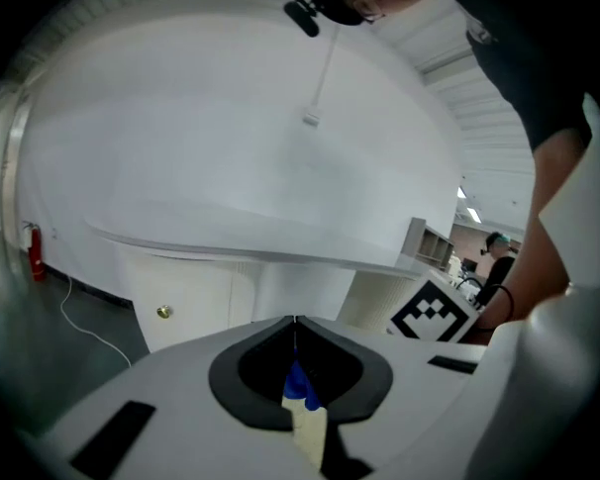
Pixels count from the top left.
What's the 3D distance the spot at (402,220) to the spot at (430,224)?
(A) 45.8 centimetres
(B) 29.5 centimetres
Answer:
A
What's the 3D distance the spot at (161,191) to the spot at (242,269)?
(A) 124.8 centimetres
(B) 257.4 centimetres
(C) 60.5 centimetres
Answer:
C
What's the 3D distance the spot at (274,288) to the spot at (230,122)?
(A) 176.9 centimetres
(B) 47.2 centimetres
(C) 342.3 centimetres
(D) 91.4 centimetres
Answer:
D
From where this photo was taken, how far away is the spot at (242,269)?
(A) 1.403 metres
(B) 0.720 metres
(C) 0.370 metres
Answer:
C
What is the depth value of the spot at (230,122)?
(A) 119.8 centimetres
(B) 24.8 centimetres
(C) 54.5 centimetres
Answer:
C
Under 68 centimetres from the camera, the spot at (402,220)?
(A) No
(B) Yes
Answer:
A
